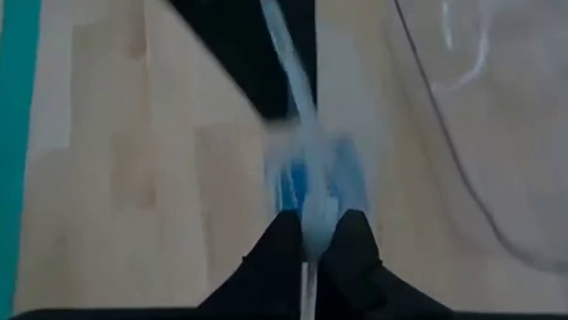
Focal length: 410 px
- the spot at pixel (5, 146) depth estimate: 39.0 centimetres
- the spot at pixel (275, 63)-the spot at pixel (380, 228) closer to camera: the spot at pixel (275, 63)
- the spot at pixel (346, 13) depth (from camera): 38.1 centimetres
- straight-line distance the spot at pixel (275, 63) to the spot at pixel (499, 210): 29.1 centimetres
